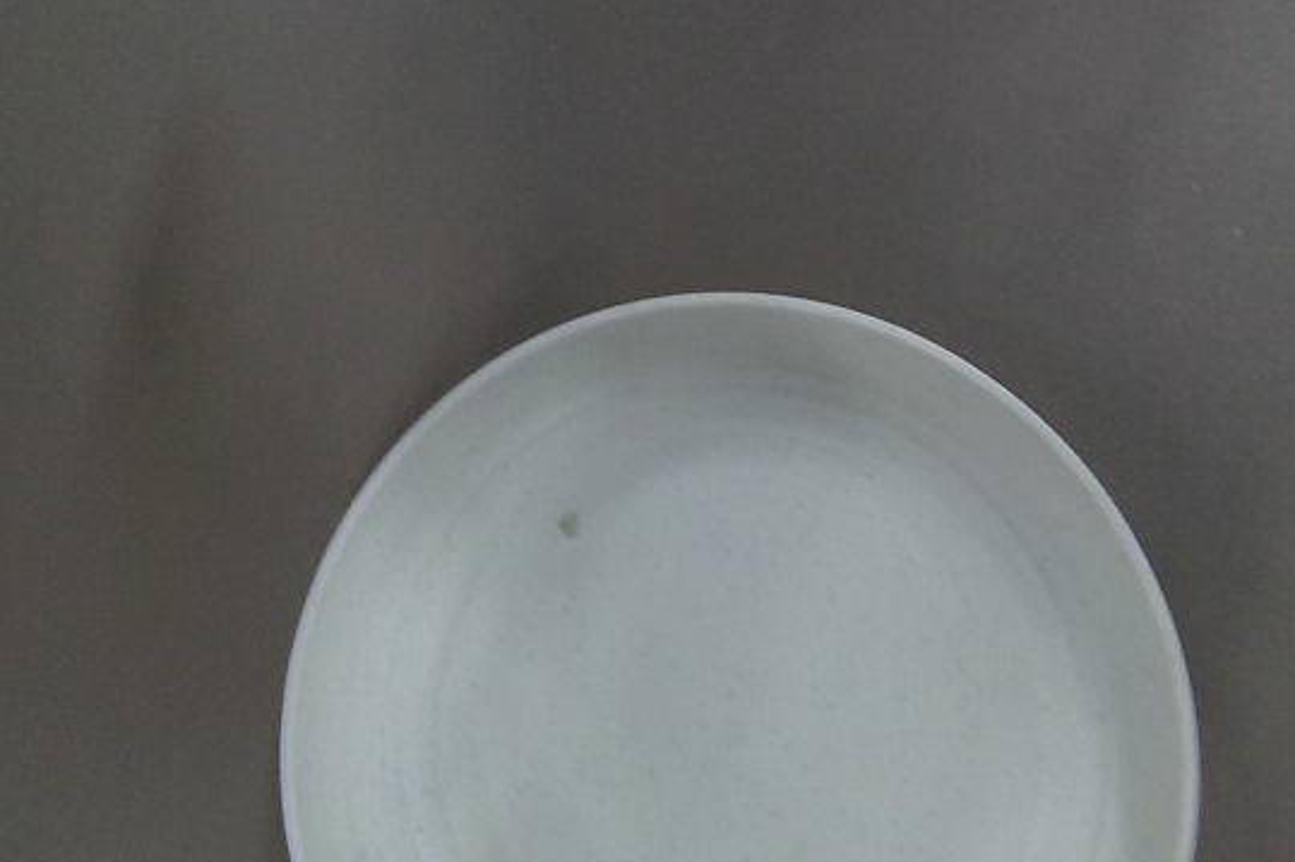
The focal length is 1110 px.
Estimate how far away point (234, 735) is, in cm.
24.8
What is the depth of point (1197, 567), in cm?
23.5
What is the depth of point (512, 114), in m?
0.257
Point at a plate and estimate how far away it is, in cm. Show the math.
Location: (738, 692)
Opposite edges: (287, 681), (1185, 681)
Size in pixels = 1185 − 287 = 898 px
Actual size ≈ 18.8 cm
Depth = focal length × actual size / size in pixels = 1110 × 18.8 / 898 = 23.2 cm
